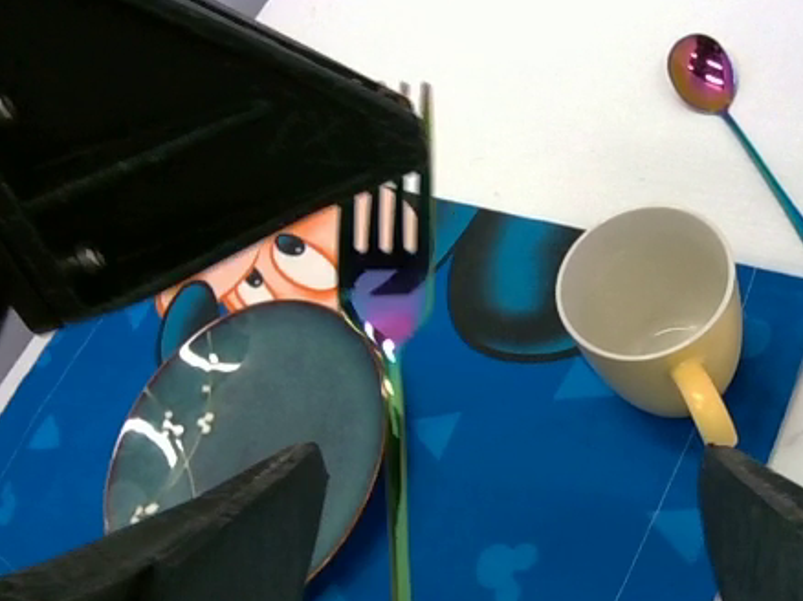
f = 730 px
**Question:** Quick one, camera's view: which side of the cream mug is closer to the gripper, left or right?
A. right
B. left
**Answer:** B. left

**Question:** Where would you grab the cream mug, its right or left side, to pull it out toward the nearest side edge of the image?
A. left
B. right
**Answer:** B. right

